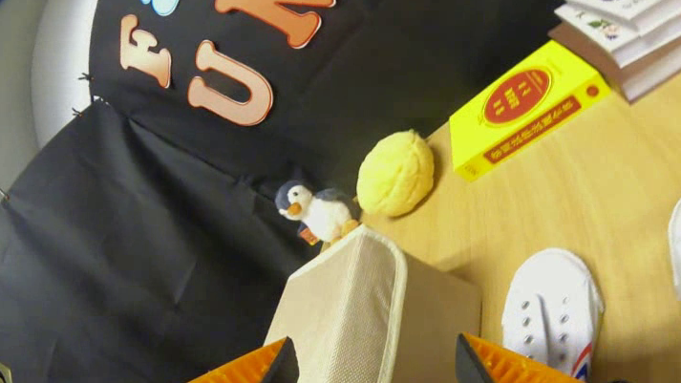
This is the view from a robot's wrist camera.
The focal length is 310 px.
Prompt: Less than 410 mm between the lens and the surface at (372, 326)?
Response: yep

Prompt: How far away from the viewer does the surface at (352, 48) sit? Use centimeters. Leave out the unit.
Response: 68.3

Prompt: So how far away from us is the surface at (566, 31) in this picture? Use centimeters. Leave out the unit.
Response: 37.4

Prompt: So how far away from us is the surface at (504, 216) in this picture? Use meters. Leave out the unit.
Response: 0.357

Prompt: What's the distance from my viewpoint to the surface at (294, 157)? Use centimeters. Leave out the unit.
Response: 106.2

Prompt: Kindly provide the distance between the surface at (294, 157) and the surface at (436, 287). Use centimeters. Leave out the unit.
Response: 86.0

